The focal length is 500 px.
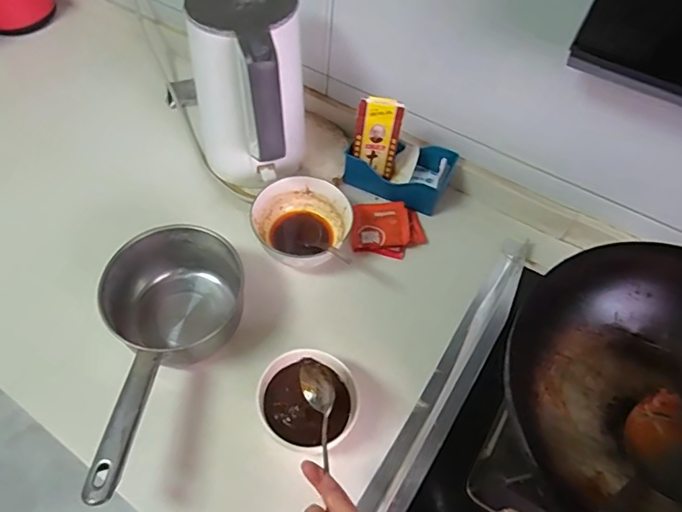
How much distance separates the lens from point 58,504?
108.3 cm

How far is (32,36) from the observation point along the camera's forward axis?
0.85 metres

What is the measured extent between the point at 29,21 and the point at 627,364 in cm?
105.6

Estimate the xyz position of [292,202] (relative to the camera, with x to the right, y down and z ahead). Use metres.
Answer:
(-0.066, -0.072, 0.665)

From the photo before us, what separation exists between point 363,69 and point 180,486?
0.57m

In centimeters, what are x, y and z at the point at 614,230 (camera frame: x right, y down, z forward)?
(34.3, -3.3, 66.1)

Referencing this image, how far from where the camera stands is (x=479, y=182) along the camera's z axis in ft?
2.33

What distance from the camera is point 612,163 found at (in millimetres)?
643

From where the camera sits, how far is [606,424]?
1.613ft

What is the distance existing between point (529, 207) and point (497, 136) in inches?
4.18

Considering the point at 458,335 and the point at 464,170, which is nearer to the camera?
the point at 458,335

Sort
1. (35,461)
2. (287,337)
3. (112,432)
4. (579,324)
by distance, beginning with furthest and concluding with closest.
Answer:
1. (35,461)
2. (287,337)
3. (579,324)
4. (112,432)

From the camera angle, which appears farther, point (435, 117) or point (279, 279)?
point (435, 117)

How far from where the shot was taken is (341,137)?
2.536 ft

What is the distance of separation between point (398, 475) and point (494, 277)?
0.897ft

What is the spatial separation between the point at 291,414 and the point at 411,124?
423 millimetres

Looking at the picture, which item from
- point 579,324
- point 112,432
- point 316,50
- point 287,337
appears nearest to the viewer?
point 112,432

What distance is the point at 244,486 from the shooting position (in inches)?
20.28

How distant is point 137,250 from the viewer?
0.55m

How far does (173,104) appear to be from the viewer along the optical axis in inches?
30.32

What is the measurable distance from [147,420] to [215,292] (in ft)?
0.54

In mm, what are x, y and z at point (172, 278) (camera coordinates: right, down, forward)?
(-212, 28, 606)

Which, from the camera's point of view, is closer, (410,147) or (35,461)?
(410,147)
